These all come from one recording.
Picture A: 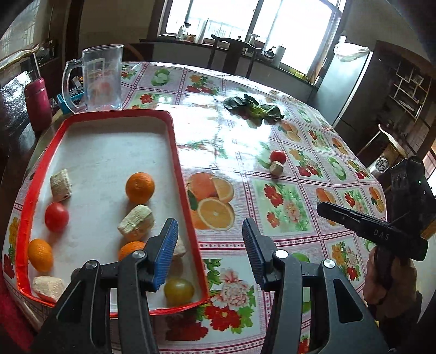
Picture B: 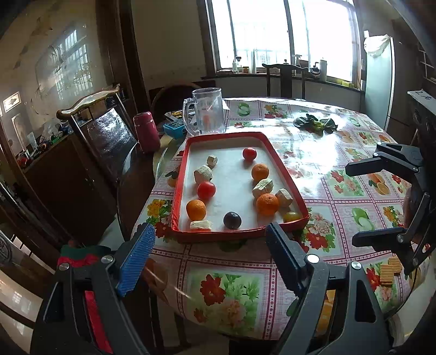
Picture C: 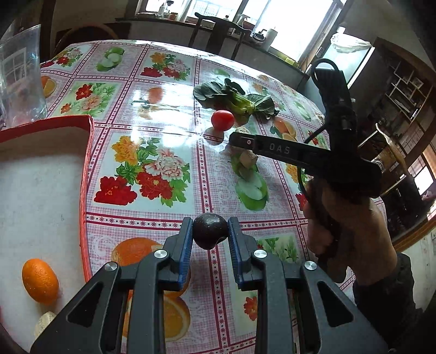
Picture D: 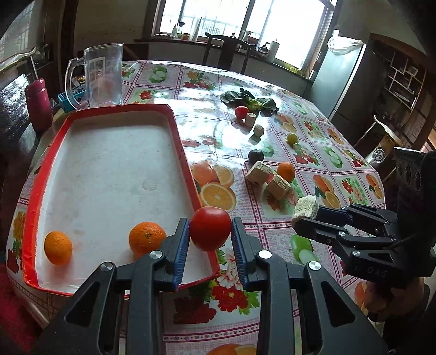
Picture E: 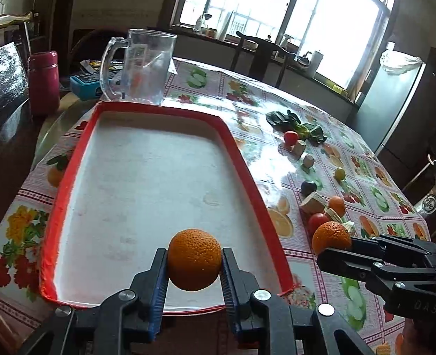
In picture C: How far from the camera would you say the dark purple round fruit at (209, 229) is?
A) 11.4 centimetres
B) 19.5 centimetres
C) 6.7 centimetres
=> A
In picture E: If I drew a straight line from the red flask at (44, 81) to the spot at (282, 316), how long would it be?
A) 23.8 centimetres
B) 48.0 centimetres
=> B
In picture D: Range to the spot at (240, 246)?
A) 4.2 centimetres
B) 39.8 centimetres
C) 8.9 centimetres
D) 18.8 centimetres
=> C
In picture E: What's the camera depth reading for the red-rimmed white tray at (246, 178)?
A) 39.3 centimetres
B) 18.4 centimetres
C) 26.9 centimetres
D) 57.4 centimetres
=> C
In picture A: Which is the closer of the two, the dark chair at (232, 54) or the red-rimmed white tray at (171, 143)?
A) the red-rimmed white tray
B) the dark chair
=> A
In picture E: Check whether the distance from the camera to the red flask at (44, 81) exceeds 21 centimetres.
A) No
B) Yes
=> B
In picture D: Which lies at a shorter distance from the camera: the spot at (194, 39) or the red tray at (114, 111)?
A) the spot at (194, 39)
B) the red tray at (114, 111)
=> B
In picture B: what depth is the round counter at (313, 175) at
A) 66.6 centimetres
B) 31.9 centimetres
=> B
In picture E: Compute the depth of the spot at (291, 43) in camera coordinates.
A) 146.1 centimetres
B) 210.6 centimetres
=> A
